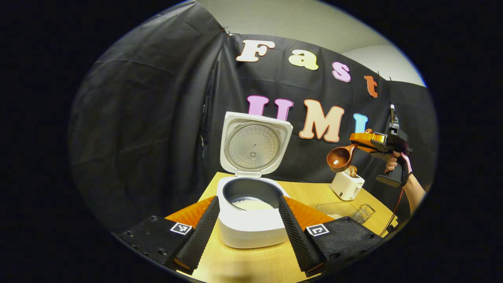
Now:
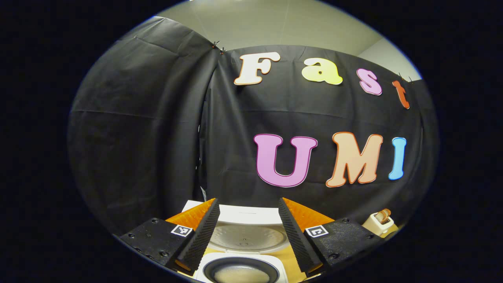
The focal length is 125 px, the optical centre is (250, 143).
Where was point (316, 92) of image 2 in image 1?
[296, 72]
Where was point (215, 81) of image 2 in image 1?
[221, 56]
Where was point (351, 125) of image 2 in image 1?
[319, 97]
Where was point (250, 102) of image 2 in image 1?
[247, 73]
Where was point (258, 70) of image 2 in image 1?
[256, 52]
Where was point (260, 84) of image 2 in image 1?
[256, 62]
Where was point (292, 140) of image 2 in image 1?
[275, 101]
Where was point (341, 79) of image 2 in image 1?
[317, 67]
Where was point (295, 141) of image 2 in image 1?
[278, 101]
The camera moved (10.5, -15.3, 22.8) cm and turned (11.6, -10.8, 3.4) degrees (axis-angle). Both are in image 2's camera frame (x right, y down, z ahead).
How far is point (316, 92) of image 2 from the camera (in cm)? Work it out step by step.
In image 1: (296, 72)
Lens distortion: too large to triangulate
Depth by eye ≈ 53.2 cm
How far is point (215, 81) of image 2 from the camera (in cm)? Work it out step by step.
In image 1: (221, 56)
Lens distortion: too large to triangulate
Depth by eye ≈ 65.6 cm
